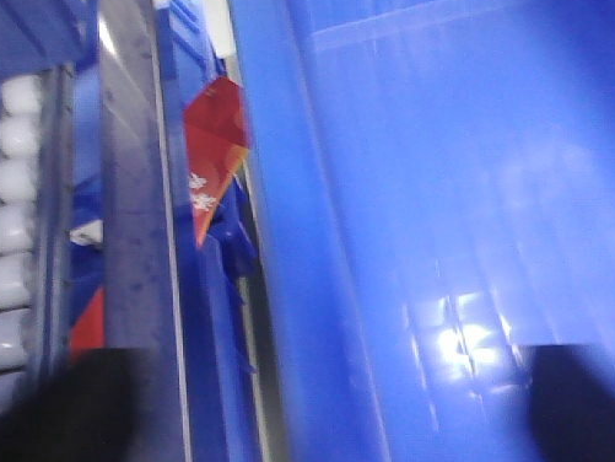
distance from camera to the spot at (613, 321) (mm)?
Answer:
281
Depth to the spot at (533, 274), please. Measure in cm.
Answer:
29.3
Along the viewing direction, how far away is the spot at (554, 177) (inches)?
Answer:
12.3
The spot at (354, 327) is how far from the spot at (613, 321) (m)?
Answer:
0.166
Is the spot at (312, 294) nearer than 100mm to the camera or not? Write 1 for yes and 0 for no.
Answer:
0
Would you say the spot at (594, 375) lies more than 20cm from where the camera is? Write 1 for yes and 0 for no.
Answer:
0
